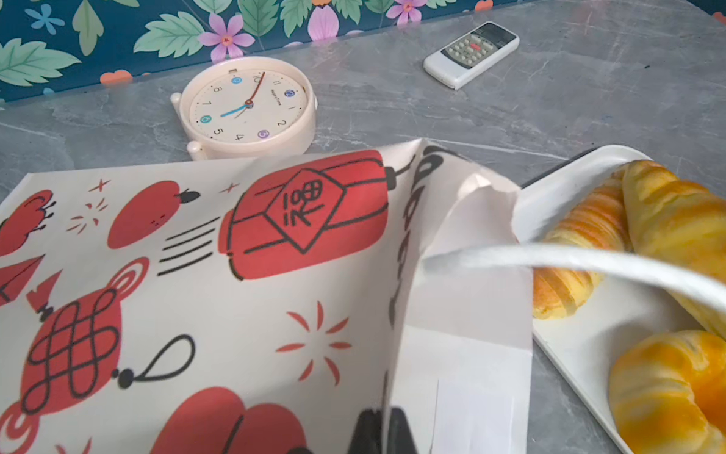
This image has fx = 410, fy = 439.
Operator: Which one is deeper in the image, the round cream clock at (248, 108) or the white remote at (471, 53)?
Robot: white remote
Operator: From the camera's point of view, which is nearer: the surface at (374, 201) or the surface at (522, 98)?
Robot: surface at (374, 201)
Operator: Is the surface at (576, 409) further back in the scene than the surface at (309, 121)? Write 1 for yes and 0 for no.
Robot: 0
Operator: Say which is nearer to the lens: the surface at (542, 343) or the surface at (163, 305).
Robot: surface at (163, 305)
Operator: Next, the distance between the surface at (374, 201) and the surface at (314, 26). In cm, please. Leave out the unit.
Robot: 44.2
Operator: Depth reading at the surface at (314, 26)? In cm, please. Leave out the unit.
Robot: 52.0
